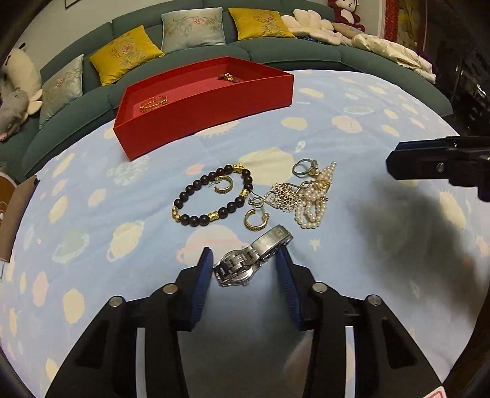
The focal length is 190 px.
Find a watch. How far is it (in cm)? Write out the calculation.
Pixel: (245, 260)
Edges: (220, 285), (280, 225)
Size in the image = sqrt((280 - 220)**2 + (285 - 225)**2) = 85 px
True size ~ 5.5 cm
Distance from the camera = focal length * true size / size in the image = 190 * 5.5 / 85 = 12.3 cm
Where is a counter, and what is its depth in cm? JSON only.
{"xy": [91, 214], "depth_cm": 15.6}
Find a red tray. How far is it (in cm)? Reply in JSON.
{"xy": [171, 128], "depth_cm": 19.6}
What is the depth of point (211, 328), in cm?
9.8
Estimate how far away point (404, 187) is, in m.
0.15
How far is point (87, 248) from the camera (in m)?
0.13
